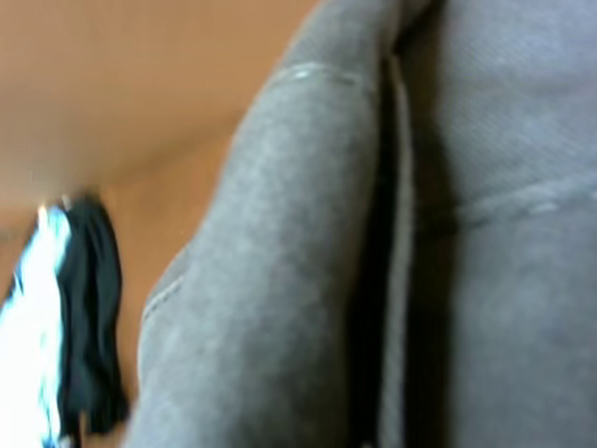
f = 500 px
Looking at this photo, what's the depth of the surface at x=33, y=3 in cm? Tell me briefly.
From the viewpoint of this photo, the surface at x=33, y=3 is 30.2 centimetres away.

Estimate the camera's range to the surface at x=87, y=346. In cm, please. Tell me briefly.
From where the picture was taken, the surface at x=87, y=346 is about 58.1 centimetres away.

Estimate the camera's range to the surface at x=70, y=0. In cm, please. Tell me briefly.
The surface at x=70, y=0 is at a depth of 30.5 centimetres.

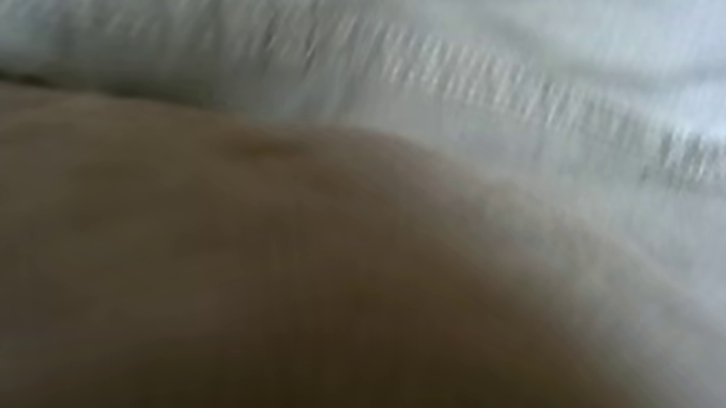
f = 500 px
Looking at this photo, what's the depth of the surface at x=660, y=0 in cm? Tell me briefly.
From the viewpoint of this photo, the surface at x=660, y=0 is 13.6 centimetres away.

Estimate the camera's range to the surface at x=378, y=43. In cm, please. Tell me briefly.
From where the picture was taken, the surface at x=378, y=43 is about 11.7 centimetres away.

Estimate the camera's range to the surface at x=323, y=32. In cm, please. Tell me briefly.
The surface at x=323, y=32 is at a depth of 11.4 centimetres.

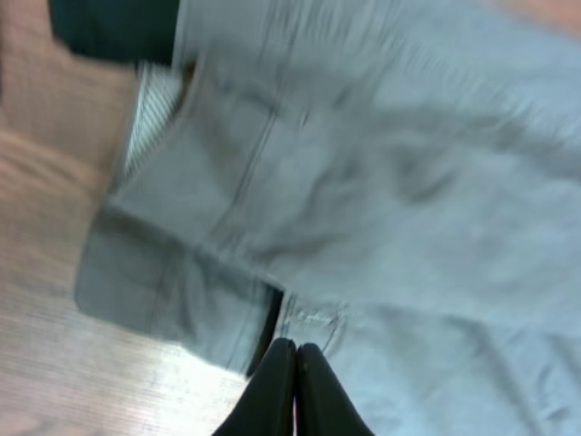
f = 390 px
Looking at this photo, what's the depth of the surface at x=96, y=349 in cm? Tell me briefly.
From the viewpoint of this photo, the surface at x=96, y=349 is 23.2 centimetres away.

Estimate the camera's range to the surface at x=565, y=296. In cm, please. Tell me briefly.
From where the picture was taken, the surface at x=565, y=296 is about 25.6 centimetres away.

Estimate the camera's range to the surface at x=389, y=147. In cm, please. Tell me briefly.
The surface at x=389, y=147 is at a depth of 22.2 centimetres.

